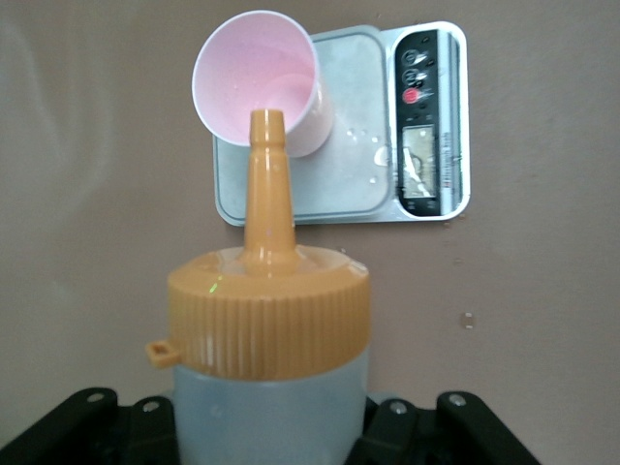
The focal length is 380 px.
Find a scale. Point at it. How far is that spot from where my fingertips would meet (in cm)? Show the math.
Where the fingertips would meet: pixel (287, 370), depth: about 16.4 cm
Scale: pixel (392, 160), depth: about 27.9 cm
Forward = object depth - fingertip depth = 27.9 - 16.4 = 11.5 cm
Right of the fingertips: about 7.1 cm
Down from the fingertips: about -11.5 cm
Total distance = sqrt(forward^2 + right^2 + down^2) = sqrt(11.5^2 + 7.1^2 + (-11.5)^2) = 17.7 cm
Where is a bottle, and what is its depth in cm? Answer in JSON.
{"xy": [265, 348], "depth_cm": 8.0}
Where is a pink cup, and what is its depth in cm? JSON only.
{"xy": [257, 63], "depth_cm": 24.2}
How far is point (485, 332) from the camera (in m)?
0.289
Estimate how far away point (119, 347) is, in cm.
38.3
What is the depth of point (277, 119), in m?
0.113
